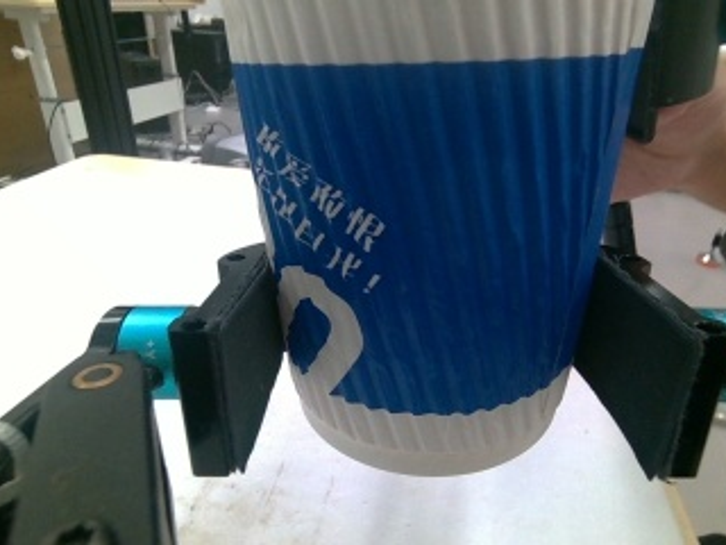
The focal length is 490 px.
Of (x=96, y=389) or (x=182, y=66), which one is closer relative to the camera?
(x=96, y=389)

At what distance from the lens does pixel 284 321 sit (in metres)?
0.093

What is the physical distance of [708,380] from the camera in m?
0.069

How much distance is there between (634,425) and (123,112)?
1395 millimetres

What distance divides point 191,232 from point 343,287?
368 millimetres

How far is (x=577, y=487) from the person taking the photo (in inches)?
8.26

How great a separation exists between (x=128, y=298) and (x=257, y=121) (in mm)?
290

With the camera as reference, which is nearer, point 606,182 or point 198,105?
point 606,182

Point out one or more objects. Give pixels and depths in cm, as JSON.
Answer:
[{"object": "cup", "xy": [429, 228], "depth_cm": 6.8}]

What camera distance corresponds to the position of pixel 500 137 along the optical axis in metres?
0.063

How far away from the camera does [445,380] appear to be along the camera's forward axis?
0.081m

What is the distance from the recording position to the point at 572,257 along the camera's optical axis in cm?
7.6

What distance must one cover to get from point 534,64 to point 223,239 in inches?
14.66

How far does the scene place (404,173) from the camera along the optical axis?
65mm

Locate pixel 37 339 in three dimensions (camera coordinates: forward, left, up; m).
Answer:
(0.286, 0.185, -0.038)

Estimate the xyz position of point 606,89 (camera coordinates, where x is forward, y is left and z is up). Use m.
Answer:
(0.064, -0.033, 0.025)

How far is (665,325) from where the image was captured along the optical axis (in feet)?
0.240

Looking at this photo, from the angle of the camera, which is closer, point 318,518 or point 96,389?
point 96,389
